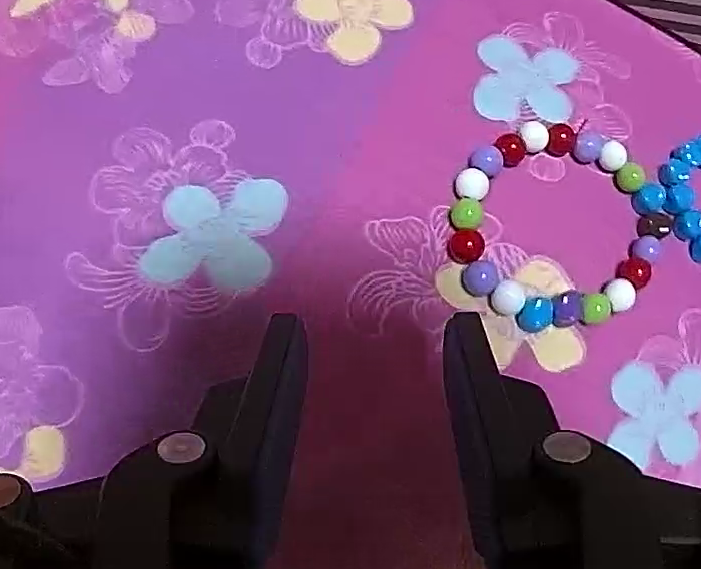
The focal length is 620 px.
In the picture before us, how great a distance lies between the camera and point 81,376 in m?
0.154

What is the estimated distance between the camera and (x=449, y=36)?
193 mm

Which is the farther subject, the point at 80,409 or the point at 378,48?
the point at 378,48

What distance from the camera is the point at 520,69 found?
19.2cm

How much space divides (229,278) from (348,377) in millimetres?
41

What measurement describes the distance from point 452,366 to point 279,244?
7.3cm

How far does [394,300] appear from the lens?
6.60 inches

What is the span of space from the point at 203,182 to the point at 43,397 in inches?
3.01

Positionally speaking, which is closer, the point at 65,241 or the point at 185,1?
the point at 65,241

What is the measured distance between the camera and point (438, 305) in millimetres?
169

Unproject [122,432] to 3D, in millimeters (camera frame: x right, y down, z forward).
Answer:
(-59, 40, 152)

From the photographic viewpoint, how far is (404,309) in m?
0.168

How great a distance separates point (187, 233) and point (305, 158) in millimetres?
41

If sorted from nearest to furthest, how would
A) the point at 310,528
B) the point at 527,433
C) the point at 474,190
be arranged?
the point at 527,433
the point at 310,528
the point at 474,190

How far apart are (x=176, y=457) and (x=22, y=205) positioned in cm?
12.0

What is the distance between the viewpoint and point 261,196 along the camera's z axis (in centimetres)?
17.2

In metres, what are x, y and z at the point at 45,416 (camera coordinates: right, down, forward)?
(-0.082, 0.038, 0.150)

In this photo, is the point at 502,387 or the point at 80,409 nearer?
the point at 502,387

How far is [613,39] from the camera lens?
0.200 m

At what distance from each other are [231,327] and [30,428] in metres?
0.064

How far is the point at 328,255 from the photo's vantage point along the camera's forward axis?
0.169 m

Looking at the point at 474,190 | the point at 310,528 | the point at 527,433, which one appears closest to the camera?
the point at 527,433

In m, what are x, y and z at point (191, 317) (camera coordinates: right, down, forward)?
(-0.042, 0.009, 0.161)
